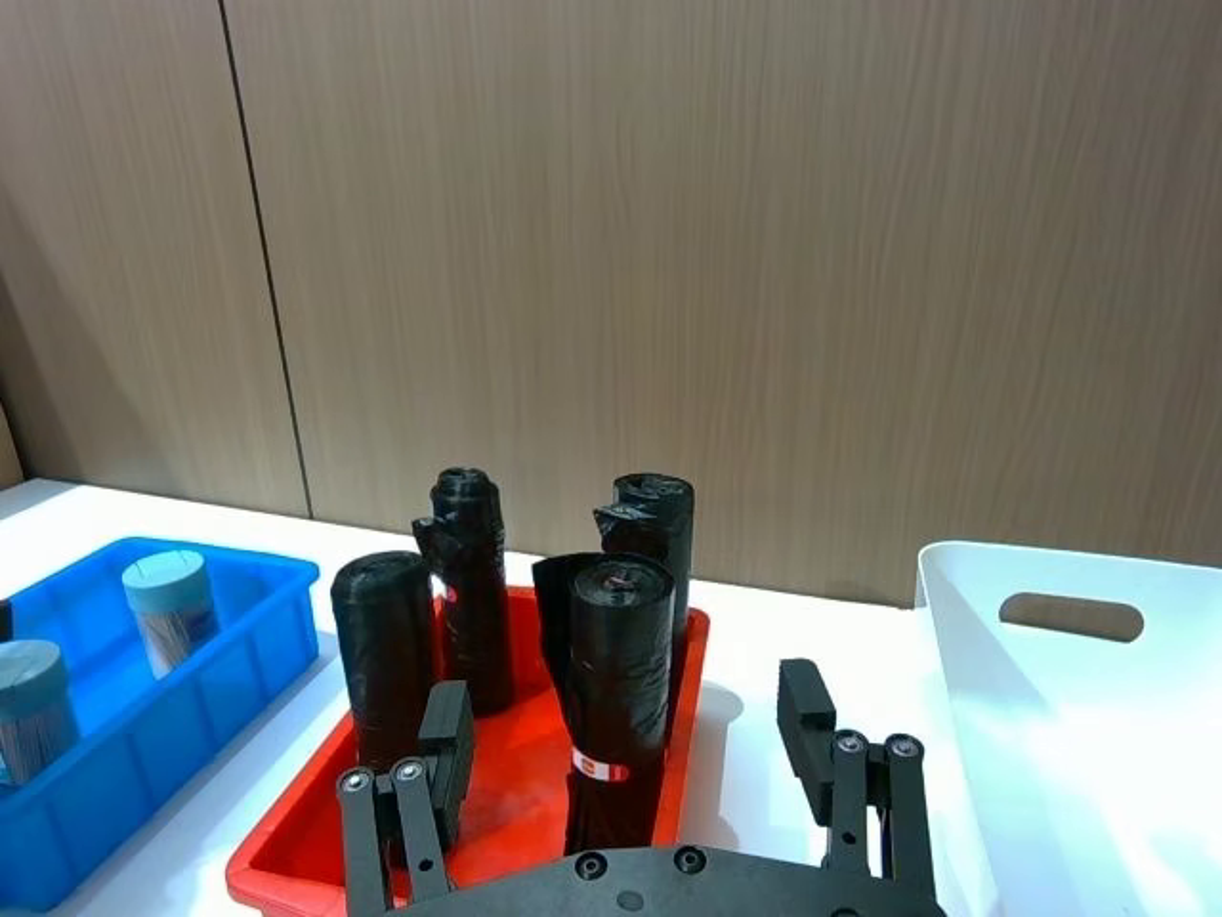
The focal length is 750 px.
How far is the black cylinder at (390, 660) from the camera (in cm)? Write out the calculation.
Real span: about 3.9 cm
Opposite edges: (344, 666), (432, 656)
Apparent span = sqrt((432 - 344)^2 + (666 - 656)^2) = 89 px
Depth = focal length * real span / apparent span = 750 * 3.9 / 89 = 32.9 cm
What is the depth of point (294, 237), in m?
0.657
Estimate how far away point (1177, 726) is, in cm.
44.8
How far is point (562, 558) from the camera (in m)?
0.348
